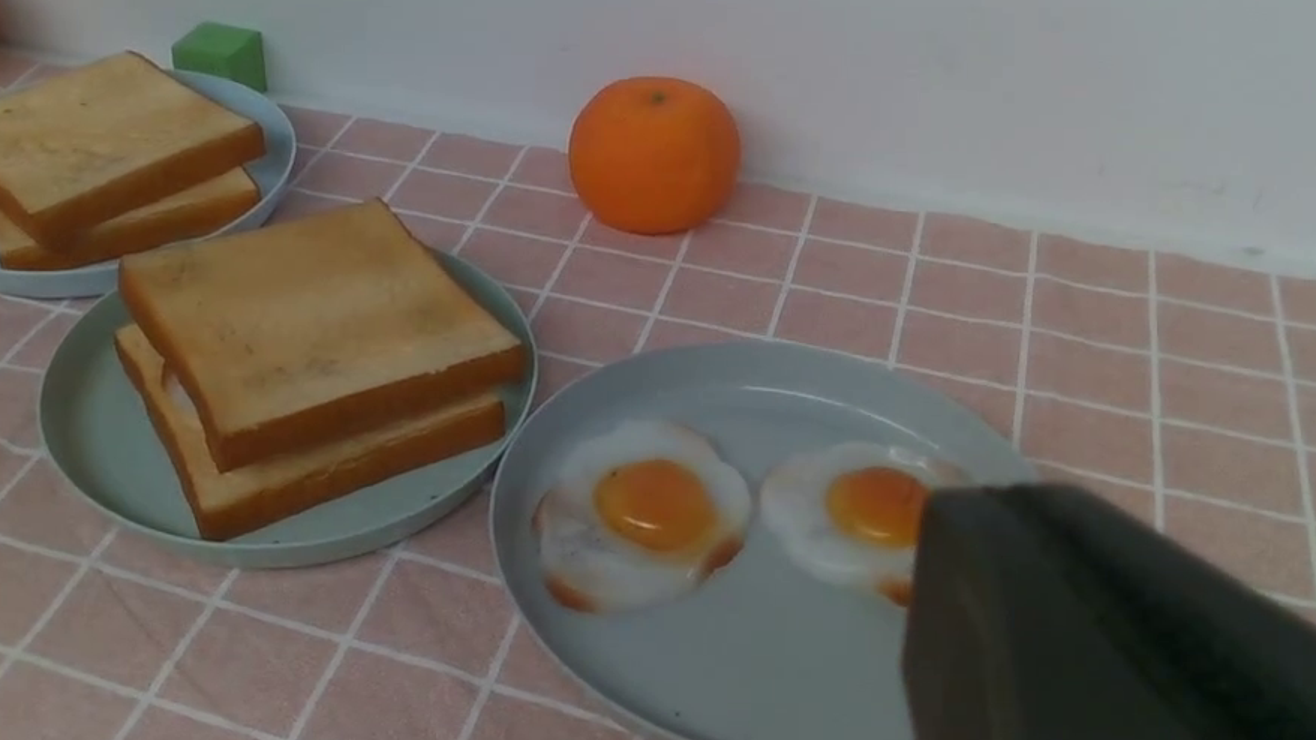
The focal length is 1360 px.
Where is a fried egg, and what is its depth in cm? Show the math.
Position in the image: (642, 514)
Edges: (537, 535), (750, 490)
Size in pixels = √((750 - 537)² + (535 - 490)²) = 218 px
Actual size ≈ 7.7 cm
Depth = focal length · actual size / size in pixels = 1360 · 7.7 / 218 = 48.0 cm
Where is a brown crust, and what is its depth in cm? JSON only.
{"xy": [456, 435], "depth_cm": 49.1}
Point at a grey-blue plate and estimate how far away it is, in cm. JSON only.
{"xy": [748, 671], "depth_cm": 41.5}
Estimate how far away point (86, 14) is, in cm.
75.9
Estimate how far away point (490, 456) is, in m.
0.494
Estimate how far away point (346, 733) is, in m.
0.403
